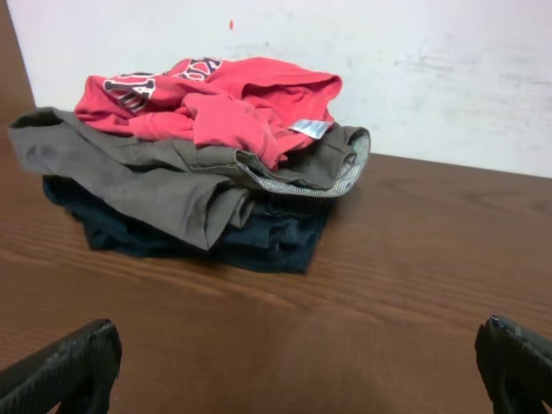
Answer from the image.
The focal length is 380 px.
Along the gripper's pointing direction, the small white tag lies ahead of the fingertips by 30.3 cm.
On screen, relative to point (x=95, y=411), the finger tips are higher.
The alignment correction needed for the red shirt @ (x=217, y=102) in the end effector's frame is 6.1 cm to the left and 1.4 cm up.
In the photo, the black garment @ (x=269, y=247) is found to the left of the gripper.
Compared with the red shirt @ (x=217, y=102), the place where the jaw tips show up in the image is lower.
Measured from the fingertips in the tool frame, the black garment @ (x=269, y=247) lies 2.6 cm to the left, 10.8 cm down and 20.8 cm forward.
